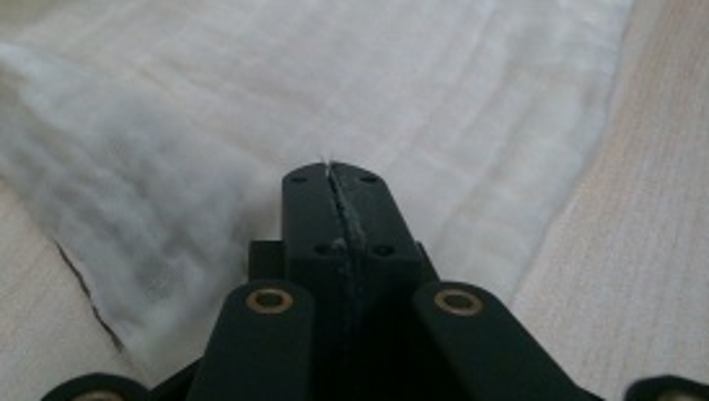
Find the depth of the point at (x=78, y=293). [inches] 4.0
depth from camera for the point at (x=53, y=314)
[inches] 4.1
What distance is the cloth seen at (x=314, y=21) from the camera at in inches? 5.3
Relative to the camera, is the point at (x=562, y=148) farther off than the point at (x=368, y=221)? Write 1 for yes and 0 for no. 1
Could you check which is nearer to the camera, the point at (x=11, y=203) or the point at (x=360, y=272)? point at (x=360, y=272)
What's the distance from my viewpoint to the point at (x=322, y=53) in inches? 5.1
Calculate the distance from the point at (x=368, y=221) to the cloth seen at (x=314, y=21). [inches] 2.7
